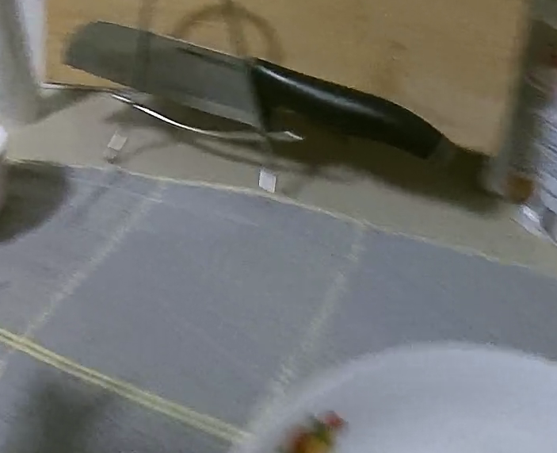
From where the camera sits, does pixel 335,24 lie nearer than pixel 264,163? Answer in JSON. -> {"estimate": true}
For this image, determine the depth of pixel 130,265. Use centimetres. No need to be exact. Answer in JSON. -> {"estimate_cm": 35}
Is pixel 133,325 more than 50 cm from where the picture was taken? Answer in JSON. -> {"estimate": false}
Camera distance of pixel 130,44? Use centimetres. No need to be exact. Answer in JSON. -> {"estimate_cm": 39}
